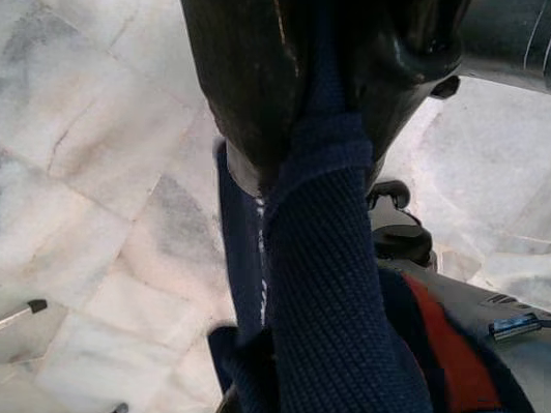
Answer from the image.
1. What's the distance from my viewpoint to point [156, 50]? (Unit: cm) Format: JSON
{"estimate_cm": 75.2}
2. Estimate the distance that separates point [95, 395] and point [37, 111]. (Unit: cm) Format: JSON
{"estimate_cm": 67.4}
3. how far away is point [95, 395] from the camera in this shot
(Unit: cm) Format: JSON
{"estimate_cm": 99.1}
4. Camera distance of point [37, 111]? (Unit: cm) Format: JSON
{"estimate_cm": 77.9}
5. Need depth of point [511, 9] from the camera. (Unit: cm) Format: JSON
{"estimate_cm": 27.8}
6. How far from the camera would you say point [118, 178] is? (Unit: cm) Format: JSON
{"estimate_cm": 81.7}
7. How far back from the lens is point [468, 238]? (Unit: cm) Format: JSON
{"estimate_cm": 85.9}
